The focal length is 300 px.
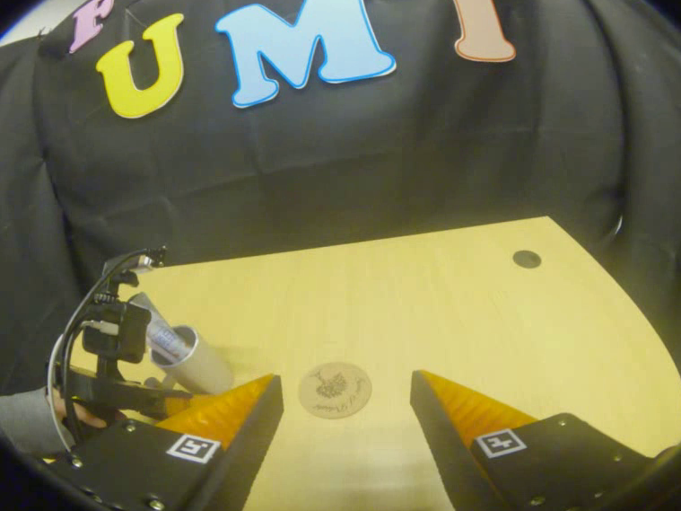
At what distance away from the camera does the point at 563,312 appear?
0.330m

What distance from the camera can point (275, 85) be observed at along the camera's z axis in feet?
1.638

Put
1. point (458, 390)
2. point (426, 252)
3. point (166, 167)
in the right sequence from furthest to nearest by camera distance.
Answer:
point (166, 167) > point (426, 252) > point (458, 390)

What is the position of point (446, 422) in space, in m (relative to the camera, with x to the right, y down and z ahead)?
(0.041, 0.075, 0.091)

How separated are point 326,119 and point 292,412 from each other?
0.576 metres

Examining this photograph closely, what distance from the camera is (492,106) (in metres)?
0.457

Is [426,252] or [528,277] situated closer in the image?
[528,277]

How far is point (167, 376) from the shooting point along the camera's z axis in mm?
271

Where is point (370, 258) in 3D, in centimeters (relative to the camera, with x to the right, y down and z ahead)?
(5.9, 0.6, 57.6)

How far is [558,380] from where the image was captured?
24.4cm

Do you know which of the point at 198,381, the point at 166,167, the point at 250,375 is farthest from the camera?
the point at 166,167

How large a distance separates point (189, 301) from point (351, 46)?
2.230 feet

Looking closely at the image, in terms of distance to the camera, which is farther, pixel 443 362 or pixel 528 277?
pixel 528 277

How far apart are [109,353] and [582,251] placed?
28.92 inches

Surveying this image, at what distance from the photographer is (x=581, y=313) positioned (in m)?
0.313

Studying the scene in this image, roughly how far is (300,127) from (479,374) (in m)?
0.588

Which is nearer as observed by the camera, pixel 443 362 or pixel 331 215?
pixel 443 362

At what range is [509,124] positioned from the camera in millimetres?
471

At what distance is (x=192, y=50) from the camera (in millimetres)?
450

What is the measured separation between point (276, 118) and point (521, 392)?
2.234 ft

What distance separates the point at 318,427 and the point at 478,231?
528 mm

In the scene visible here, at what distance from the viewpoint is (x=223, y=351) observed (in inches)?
16.14

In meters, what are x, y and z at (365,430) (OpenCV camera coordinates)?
(0.027, 0.219, 0.264)
